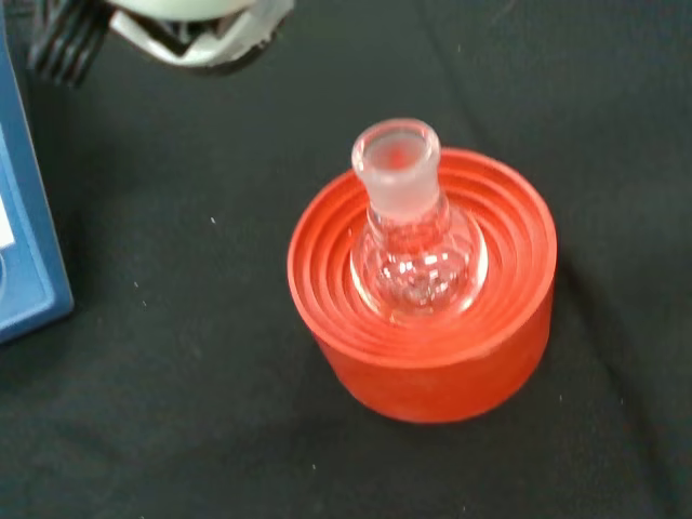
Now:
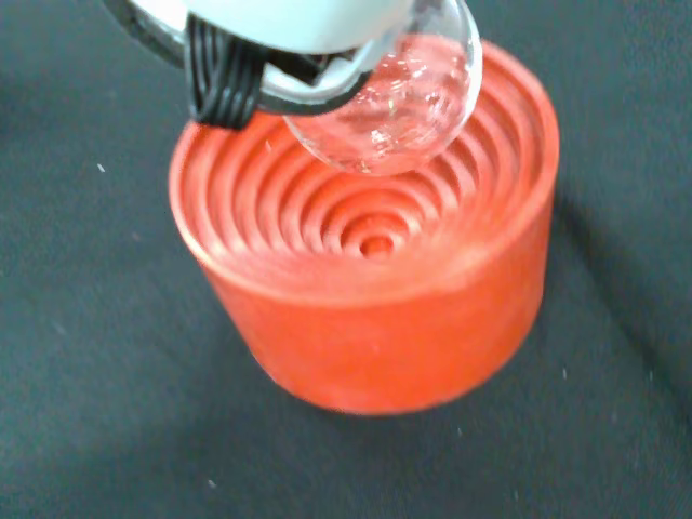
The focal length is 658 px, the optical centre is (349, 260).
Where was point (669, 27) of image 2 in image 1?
[664, 105]
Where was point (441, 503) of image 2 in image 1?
[472, 486]
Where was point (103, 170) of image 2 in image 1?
[214, 222]
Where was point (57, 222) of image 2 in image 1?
[184, 264]
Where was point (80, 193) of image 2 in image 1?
[199, 240]
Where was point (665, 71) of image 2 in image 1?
[656, 148]
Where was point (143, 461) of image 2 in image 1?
[266, 450]
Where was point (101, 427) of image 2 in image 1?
[234, 425]
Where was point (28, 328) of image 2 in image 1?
[173, 349]
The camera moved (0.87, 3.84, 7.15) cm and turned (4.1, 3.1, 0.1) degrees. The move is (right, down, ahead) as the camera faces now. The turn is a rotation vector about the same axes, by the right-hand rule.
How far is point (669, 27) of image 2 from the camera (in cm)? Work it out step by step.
In image 1: (664, 105)
Lens distortion: small
Without the rotation = (664, 105) rotated by (-4.1, -3.1, -0.1) degrees = (617, 157)
Parallax in y = 157 - 27 = 130 px
Pixels from centre = 157 - 260 = -103 px
Depth = (focal length * move down - pixels from centre * move ahead) / parallax = (658 * 3.84 - (-103) * 7.15) / 130 = (2526.72 - (-736.45)) / 130 = 3263.17 / 130 = 25.1 cm
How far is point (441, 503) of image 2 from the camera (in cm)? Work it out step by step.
In image 1: (472, 486)
Lens distortion: small
Without the rotation = (472, 486) rotated by (-4.1, -3.1, -0.1) degrees = (439, 538)
Parallax in y = 538 - 503 = 35 px
Pixels from centre = 538 - 260 = 278 px
Depth = (focal length * move down - pixels from centre * move ahead) / parallax = (658 * 3.84 - 278 * 7.15) / 35 = (2526.72 - 1987.7) / 35 = 539.02 / 35 = 15.4 cm
